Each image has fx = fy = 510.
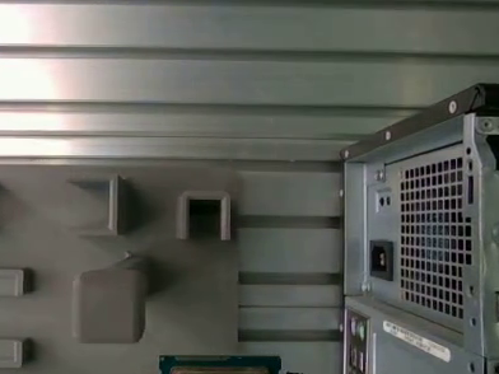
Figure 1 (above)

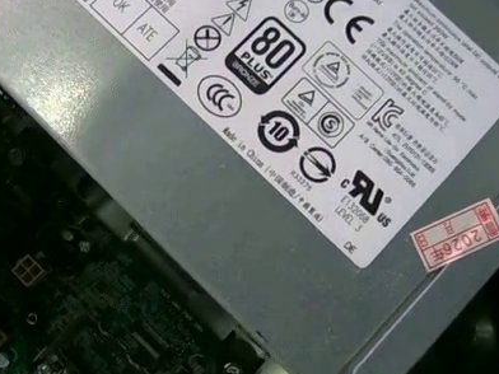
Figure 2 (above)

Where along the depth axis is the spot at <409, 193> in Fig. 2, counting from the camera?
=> 86 mm or so.
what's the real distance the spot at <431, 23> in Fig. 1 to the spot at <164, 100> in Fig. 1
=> Around 201 mm.
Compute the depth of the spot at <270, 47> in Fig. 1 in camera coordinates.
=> 369 mm or so.
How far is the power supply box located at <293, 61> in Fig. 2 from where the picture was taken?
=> Looks like 86 mm.
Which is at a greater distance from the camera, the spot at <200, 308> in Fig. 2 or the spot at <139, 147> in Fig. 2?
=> That would be the spot at <200, 308> in Fig. 2.
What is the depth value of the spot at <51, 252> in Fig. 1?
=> It's about 331 mm away.
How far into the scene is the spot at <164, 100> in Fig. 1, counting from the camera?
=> Close to 357 mm.
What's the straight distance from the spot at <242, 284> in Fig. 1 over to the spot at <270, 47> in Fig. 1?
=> Around 170 mm, point to point.
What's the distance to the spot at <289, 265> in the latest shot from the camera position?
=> Depth: 81 mm.
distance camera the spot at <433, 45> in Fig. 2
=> About 90 mm from the camera.
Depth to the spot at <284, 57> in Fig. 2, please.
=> The spot at <284, 57> in Fig. 2 sits about 86 mm away.
